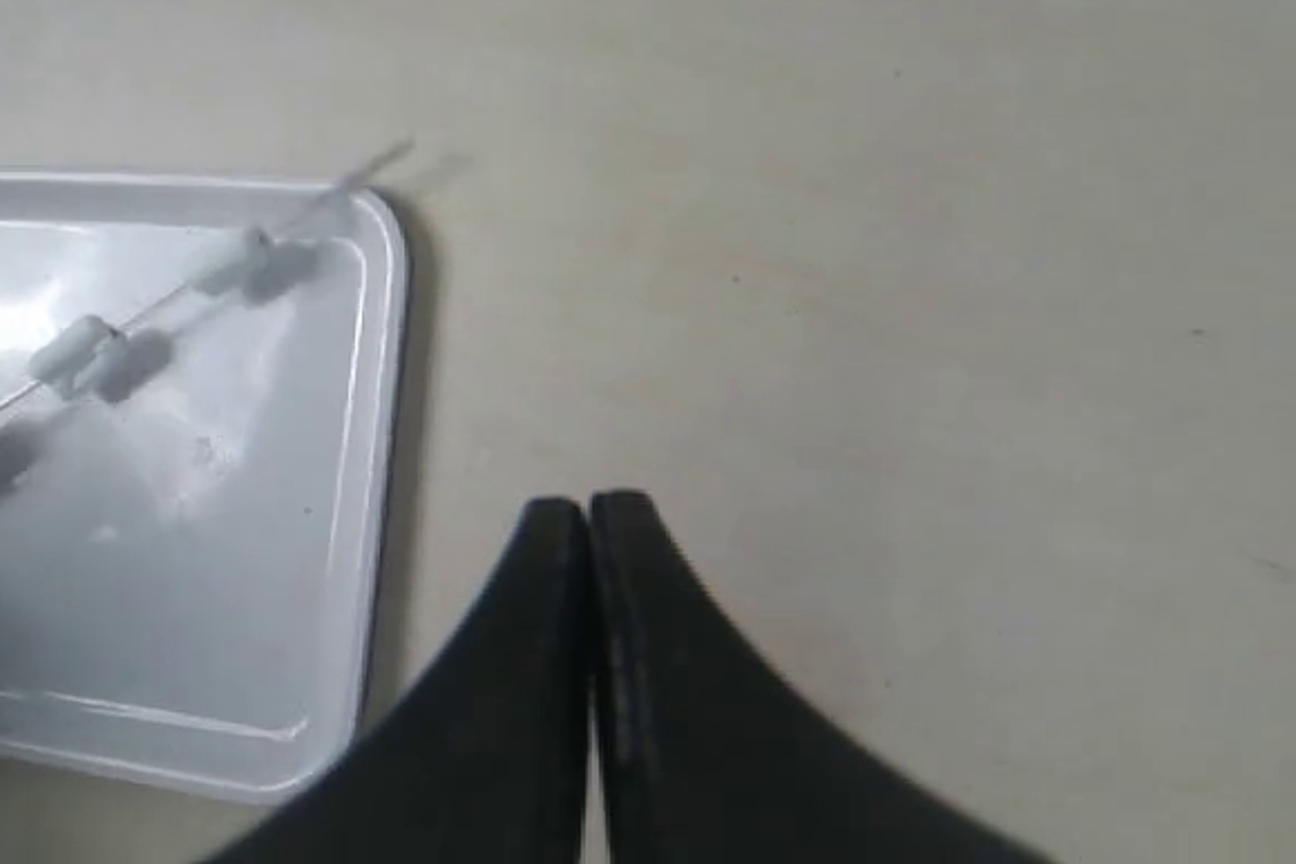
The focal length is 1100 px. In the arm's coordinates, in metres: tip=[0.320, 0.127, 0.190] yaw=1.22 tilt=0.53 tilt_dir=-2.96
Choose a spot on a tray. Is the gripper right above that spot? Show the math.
Tray: pixel (202, 641)
Spot straight below the gripper: (773, 464)
Gap right in the picture ≈ -0.182 m
Gap up in the picture ≈ -0.061 m
Picture right, in the arm's axes = (cos(yaw), sin(yaw)) = (cos(1.22), sin(1.22)) = (0.344, 0.939)
Picture up, in the arm's axes = (-sin(yaw), cos(yaw)) = (-0.939, 0.344)
Move = gap right × picture right + gap up × picture up = -0.182 × (0.344, 0.939) + (-0.061) × (-0.939, 0.344) = (-0.005, -0.192) m
New position = tip + move = (0.320, 0.127) + (-0.005, -0.192) = (0.315, -0.065) m
Distance to move = √((-0.005)² + (-0.192)²) = 0.192 m
Lined up (within 0.02 m)? 0.192 ≥ 0.02, so no
